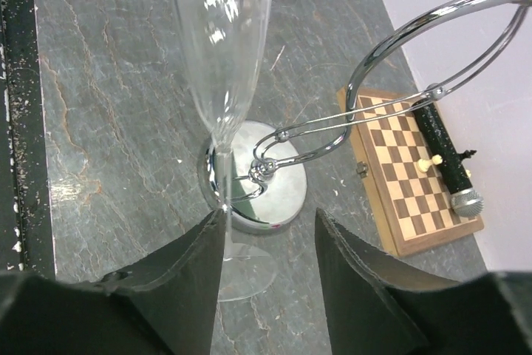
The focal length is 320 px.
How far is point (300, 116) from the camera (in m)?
0.49
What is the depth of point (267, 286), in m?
0.36
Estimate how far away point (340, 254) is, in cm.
9.2
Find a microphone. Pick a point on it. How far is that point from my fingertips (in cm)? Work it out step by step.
Where the fingertips would meet: at (270, 215), depth ≈ 14.9 cm
Microphone: at (466, 200), depth ≈ 55.3 cm
Ahead = object depth - fingertip depth = 55.3 - 14.9 = 40.4 cm
Right of the fingertips ≈ 34.0 cm
Down from the fingertips ≈ 2.0 cm
Total distance = sqrt(ahead^2 + right^2 + down^2) = sqrt(40.4^2 + 34.0^2 + 2.0^2) = 52.8 cm
